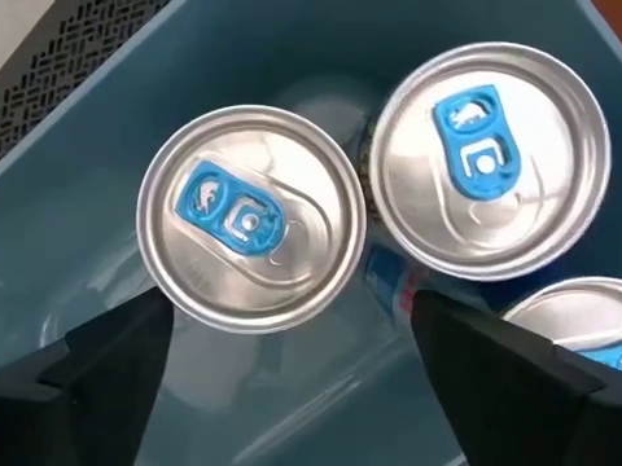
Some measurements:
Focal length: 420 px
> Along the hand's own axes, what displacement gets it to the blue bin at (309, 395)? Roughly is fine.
0.02 m right / 0.11 m down / 0.10 m forward
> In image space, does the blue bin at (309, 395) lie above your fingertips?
nope
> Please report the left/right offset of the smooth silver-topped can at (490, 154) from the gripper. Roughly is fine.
0.04 m right
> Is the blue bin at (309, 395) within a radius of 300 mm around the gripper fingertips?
yep
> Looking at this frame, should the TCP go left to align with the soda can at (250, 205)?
yep
